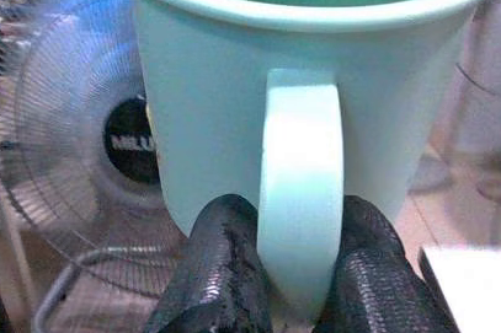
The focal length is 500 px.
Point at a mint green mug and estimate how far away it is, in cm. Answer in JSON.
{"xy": [303, 11], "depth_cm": 7.4}
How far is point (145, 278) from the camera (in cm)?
60.2
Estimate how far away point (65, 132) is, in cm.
50.3
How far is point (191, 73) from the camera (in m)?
0.09
